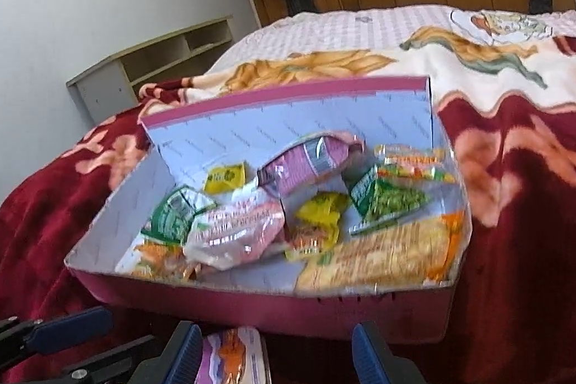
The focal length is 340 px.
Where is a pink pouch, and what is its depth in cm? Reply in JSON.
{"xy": [320, 156], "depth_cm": 20.5}
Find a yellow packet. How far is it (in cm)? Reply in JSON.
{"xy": [224, 178], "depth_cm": 31.5}
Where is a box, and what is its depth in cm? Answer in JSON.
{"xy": [245, 126], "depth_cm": 29.3}
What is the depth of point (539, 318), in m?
0.128
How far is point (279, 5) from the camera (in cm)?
289.4
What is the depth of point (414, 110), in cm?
23.1
